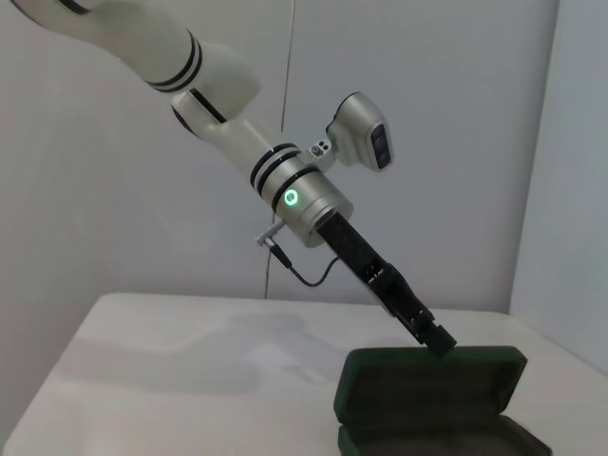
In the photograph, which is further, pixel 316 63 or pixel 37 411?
pixel 316 63

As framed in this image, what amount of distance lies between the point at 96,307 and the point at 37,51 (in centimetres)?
31.4

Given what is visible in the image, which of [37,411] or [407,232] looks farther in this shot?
[407,232]

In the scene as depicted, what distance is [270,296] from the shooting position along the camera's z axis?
0.84m

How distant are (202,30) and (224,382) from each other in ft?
1.39

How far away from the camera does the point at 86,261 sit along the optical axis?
76.3 centimetres

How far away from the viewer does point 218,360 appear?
0.61 metres

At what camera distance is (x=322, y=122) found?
775 mm

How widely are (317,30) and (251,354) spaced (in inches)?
16.35

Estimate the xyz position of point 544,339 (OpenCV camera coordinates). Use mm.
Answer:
(328, 154, 811)

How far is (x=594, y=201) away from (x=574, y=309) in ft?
0.47

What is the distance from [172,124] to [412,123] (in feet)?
1.08

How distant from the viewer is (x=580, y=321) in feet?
2.46

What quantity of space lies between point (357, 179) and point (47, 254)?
1.387 feet

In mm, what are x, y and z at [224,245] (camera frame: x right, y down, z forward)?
(-120, 22, 804)

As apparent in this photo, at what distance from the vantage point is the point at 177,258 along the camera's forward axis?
2.602 ft

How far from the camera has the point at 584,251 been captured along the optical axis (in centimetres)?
75.1

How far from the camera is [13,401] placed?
2.534 feet

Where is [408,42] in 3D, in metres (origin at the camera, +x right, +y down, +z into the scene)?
(0.132, -0.252, 0.777)

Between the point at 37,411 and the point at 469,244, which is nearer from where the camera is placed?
the point at 37,411

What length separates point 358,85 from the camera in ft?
2.54
